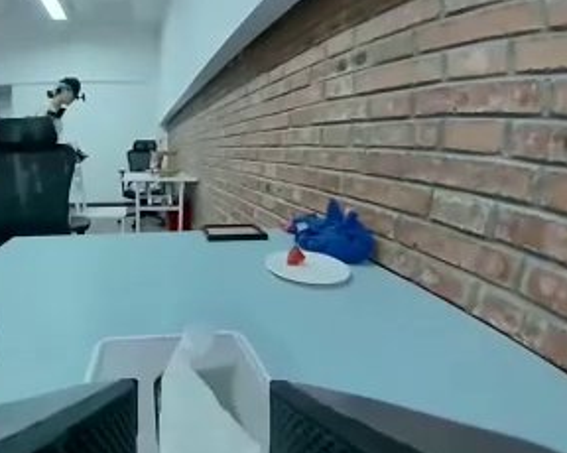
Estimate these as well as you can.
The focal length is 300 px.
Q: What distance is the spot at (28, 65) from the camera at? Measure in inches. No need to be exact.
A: 119 inches
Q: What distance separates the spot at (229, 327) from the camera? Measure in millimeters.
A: 344 millimeters
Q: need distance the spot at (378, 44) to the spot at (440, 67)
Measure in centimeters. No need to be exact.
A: 18 centimeters
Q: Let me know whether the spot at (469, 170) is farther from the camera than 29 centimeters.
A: Yes
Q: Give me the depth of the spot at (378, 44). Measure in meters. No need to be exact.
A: 0.60 meters
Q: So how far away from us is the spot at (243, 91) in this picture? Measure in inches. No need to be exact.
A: 53 inches
